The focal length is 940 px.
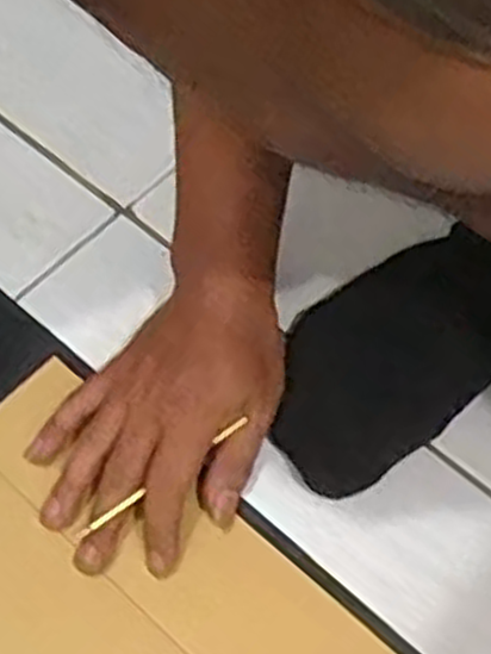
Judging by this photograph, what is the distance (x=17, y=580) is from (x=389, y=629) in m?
0.190

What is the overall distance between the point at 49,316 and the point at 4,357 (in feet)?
0.124

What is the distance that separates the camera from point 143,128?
0.637m

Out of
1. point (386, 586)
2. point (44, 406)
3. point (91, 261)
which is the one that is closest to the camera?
point (386, 586)

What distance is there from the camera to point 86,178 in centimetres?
63.0

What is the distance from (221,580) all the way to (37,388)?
153 mm

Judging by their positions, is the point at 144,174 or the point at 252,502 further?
the point at 144,174

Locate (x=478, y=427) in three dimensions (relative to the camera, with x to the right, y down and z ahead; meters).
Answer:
(0.123, 0.053, 0.500)

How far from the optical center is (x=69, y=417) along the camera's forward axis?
0.502 meters

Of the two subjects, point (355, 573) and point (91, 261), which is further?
point (91, 261)

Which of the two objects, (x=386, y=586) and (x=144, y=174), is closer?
(x=386, y=586)

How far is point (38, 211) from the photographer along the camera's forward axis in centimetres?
59.2

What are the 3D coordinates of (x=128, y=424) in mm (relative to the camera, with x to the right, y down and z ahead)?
(-60, 50, 479)

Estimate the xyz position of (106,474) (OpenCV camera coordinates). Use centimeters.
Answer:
(-7.1, 7.6, 47.6)

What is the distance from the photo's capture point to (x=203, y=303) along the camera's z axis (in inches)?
19.40

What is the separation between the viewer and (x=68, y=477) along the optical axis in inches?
19.03

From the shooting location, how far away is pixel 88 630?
459mm

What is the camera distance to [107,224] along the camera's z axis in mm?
591

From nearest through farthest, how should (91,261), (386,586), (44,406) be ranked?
(386,586), (44,406), (91,261)

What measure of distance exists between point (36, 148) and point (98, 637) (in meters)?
0.322

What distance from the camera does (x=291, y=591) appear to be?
470mm

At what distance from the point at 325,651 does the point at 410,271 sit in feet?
0.706

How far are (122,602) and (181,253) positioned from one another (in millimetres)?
185
